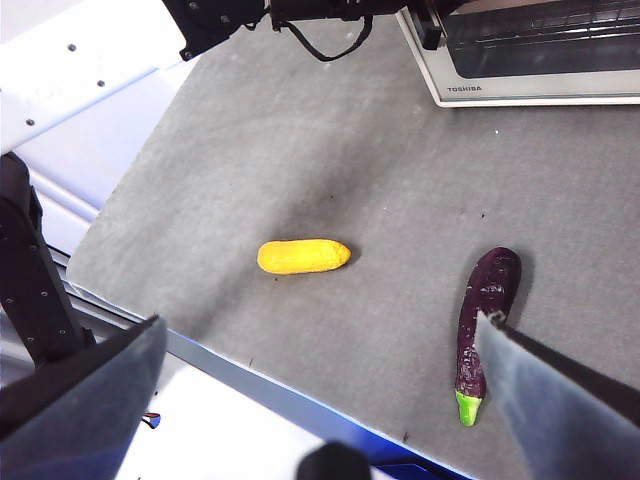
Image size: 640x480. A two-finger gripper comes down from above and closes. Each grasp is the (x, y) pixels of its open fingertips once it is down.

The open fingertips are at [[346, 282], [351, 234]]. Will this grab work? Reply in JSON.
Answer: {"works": false, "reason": "slips"}

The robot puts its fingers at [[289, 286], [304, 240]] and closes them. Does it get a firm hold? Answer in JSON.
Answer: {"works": true}

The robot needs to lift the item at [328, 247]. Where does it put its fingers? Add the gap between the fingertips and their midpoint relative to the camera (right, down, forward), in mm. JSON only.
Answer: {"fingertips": [[298, 288], [314, 236]], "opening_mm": 75, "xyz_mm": [-27, 30, 584]}

